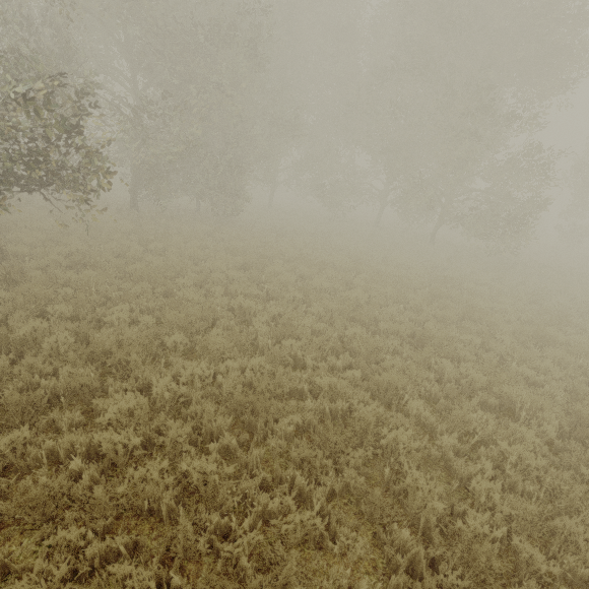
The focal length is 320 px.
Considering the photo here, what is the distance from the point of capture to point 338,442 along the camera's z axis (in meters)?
4.43

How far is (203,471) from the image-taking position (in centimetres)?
380

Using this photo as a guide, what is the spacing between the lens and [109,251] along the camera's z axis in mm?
11920

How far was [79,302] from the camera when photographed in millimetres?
7528

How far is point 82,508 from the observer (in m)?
3.67

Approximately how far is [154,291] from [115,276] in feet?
6.65

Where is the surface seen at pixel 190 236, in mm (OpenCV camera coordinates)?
(-5034, -2801, 15640)

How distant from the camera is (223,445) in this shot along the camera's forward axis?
457 cm

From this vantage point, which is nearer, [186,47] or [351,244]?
[186,47]

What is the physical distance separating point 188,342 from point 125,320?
66.0 inches

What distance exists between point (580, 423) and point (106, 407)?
8.48 metres

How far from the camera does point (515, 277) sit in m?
16.7

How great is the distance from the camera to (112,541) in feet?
10.3

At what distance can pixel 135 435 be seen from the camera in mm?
4339

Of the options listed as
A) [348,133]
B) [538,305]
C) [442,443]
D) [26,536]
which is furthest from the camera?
[348,133]

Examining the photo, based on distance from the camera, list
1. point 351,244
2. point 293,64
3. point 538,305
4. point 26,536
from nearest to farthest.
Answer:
point 26,536 → point 538,305 → point 351,244 → point 293,64

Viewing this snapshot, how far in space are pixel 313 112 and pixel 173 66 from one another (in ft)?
48.7

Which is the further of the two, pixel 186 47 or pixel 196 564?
pixel 186 47

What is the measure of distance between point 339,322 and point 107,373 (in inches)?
211

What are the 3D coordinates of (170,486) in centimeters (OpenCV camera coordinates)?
(-151, 233, 383)

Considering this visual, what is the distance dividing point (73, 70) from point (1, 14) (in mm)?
3478

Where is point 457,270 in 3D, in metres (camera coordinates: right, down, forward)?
(7.65, -1.11, 15.52)

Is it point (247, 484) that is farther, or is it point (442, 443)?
point (442, 443)
